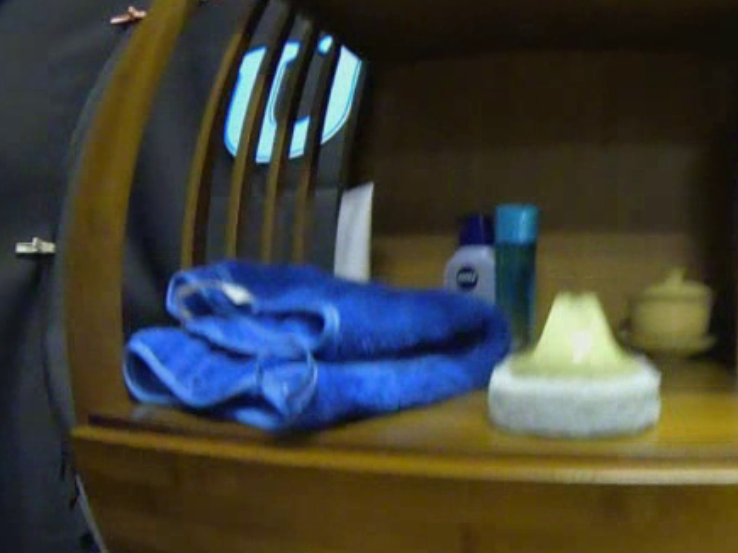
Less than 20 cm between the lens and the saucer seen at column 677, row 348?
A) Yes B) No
B
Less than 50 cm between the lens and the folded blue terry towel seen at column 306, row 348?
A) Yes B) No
A
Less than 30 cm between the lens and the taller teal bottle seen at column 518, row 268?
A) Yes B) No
B
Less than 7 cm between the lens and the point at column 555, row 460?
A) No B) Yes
A
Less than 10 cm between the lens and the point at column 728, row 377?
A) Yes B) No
B
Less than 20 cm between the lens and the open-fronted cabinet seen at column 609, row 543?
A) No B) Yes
B
